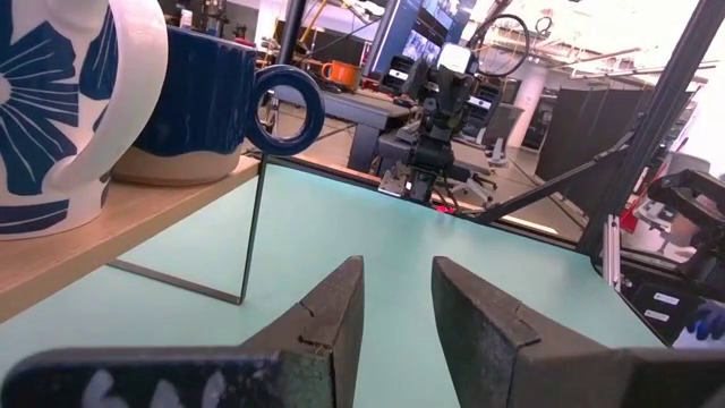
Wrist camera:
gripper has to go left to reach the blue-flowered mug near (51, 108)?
Yes.
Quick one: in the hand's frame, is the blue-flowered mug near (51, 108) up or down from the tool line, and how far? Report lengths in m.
0.044 meters up.
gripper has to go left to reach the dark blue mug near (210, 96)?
Yes.
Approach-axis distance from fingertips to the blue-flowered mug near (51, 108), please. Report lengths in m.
0.037 meters.
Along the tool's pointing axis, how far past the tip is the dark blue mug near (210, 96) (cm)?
12.2 centimeters.
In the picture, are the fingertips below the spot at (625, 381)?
No.
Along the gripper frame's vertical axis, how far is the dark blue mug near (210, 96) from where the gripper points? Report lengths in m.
0.044 meters up.
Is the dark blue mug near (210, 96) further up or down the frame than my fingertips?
Up.
